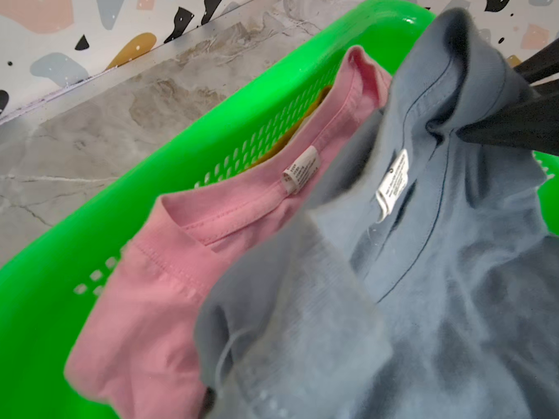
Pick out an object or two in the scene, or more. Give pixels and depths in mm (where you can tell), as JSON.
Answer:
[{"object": "grey-blue shirt", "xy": [455, 313], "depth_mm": 155}, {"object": "basket", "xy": [3, 358], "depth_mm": 74}, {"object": "pink shirt", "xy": [163, 305]}]

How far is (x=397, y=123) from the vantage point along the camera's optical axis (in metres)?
0.126

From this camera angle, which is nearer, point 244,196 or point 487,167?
point 244,196

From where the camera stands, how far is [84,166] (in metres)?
0.194

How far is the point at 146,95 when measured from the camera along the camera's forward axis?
23.6cm

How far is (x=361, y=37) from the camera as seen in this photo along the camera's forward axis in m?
0.196

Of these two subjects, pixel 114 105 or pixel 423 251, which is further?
pixel 114 105

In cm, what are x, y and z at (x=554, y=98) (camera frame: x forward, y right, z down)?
(14.4, 12.1, -4.6)

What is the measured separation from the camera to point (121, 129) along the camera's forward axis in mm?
215

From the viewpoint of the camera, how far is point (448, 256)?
0.554 ft

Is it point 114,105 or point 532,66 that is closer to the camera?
point 532,66

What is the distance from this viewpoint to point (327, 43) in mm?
173

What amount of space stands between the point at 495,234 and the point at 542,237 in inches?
1.56

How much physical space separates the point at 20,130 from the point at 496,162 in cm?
33.0

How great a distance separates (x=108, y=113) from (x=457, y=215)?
0.257 metres

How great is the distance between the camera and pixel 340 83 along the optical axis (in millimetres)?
166

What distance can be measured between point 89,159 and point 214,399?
0.192m

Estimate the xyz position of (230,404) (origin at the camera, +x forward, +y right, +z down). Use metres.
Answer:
(0.060, -0.011, 0.042)
